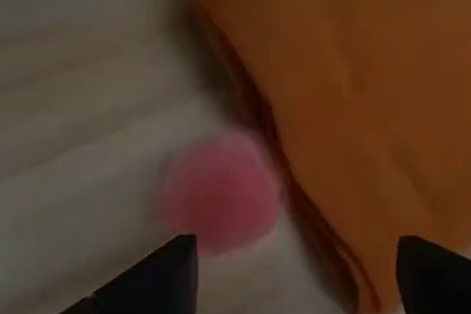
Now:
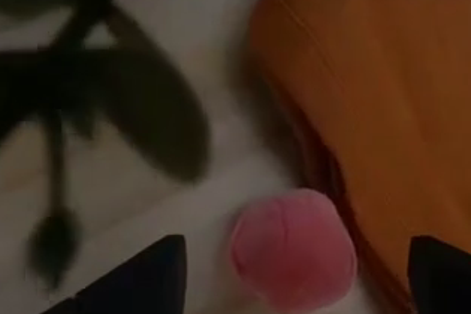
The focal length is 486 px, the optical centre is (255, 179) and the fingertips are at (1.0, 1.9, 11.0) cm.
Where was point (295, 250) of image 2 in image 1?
[228, 193]
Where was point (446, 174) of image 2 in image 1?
[379, 126]
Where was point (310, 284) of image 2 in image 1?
[241, 226]
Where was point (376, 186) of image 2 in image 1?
[307, 130]
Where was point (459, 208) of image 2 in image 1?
[391, 160]
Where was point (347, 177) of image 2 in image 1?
[281, 124]
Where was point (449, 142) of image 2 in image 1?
[383, 96]
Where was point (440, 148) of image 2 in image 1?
[374, 101]
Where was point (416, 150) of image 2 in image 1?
[350, 100]
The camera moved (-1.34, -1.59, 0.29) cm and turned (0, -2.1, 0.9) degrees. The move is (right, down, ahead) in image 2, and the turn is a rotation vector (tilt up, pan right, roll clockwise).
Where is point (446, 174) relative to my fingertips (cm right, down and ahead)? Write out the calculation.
In image 1: (379, 126)
Lens distortion: small
With the camera's turn undone = (379, 126) rotated by (0, 2.1, -0.9) degrees = (397, 123)
Parallax in y = 123 − 174 = -51 px
Pixels from centre = 123 − 179 = -56 px
Depth = (focal length × move down − pixels from centre × move ahead) / parallax = (486 × (-1.59) − (-56) × 0.29) / (-51) = (-772.74 − (-16.24)) / (-51) = -756.5 / (-51) = 14.8 cm
Right of the camera = (x − centre x) × depth / focal length = (446 − 255) × 14.8 / 486 = 5.8 cm
Down from the camera = (y − centre y) × depth / focal length = (174 − 179) × 14.8 / 486 = -0.2 cm
Offset = (right, down, depth) − fingertips = (5.8, -0.2, 14.8) − (1.0, 1.9, 11.0) = (4.8, -2.1, 3.8) cm
If I closed now, would that point be between the fingertips? no
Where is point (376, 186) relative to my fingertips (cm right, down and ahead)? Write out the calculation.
In image 1: (307, 130)
Lens distortion: small
With the camera's turn undone = (307, 130) rotated by (0, 2.1, -0.9) degrees = (324, 129)
Parallax in y = 129 − 186 = -57 px
Pixels from centre = 129 − 179 = -50 px
Depth = (focal length × move down − pixels from centre × move ahead) / parallax = (486 × (-1.59) − (-50) × 0.29) / (-57) = (-772.74 − (-14.5)) / (-57) = -758.24 / (-57) = 13.3 cm
Right of the camera = (x − centre x) × depth / focal length = (376 − 255) × 13.3 / 486 = 3.3 cm
Down from the camera = (y − centre y) × depth / focal length = (186 − 179) × 13.3 / 486 = 0.2 cm
Offset = (right, down, depth) − fingertips = (3.3, 0.2, 13.3) − (1.0, 1.9, 11.0) = (2.3, -1.7, 2.3) cm
If I closed now, would that point be between the fingertips? no
